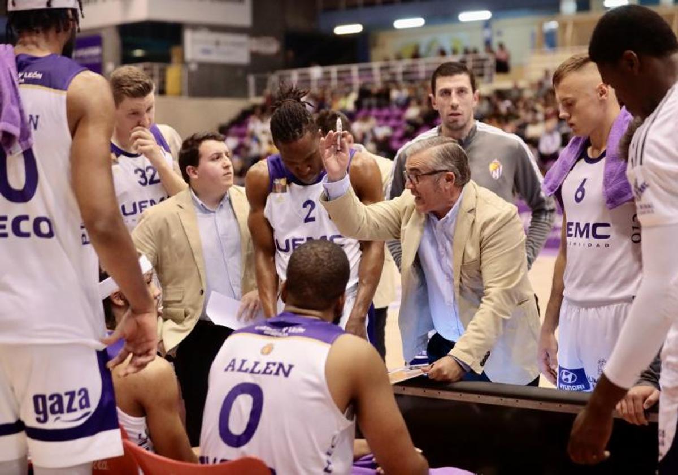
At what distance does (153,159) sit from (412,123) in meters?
19.3

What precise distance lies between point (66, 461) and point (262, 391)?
1.82 feet

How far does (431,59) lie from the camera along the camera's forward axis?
28.8m

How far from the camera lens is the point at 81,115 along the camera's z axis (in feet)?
8.31

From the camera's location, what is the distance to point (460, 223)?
13.5ft

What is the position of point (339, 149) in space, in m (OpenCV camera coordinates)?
(0.00, -0.37, 3.88)

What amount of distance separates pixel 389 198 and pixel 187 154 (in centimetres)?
122

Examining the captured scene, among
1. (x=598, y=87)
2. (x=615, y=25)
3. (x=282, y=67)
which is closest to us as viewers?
(x=615, y=25)

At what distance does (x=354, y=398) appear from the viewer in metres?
2.63

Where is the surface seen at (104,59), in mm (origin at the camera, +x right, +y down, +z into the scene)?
(-7582, -5739, 29906)

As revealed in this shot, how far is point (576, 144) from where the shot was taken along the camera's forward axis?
3.94 metres

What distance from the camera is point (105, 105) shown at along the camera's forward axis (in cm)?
255

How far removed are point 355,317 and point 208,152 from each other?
117cm

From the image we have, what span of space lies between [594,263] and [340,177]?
110cm

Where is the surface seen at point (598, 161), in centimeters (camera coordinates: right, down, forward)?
(106, -31, 379)

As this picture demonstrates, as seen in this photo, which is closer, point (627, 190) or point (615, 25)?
point (615, 25)

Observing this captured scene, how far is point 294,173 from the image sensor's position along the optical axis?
185 inches

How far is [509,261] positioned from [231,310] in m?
1.44

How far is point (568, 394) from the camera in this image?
10.8ft

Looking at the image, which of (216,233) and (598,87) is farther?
(216,233)

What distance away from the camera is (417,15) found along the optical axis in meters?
33.0

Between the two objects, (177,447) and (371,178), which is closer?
(177,447)

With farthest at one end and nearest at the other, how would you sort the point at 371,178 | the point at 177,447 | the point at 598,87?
1. the point at 371,178
2. the point at 598,87
3. the point at 177,447
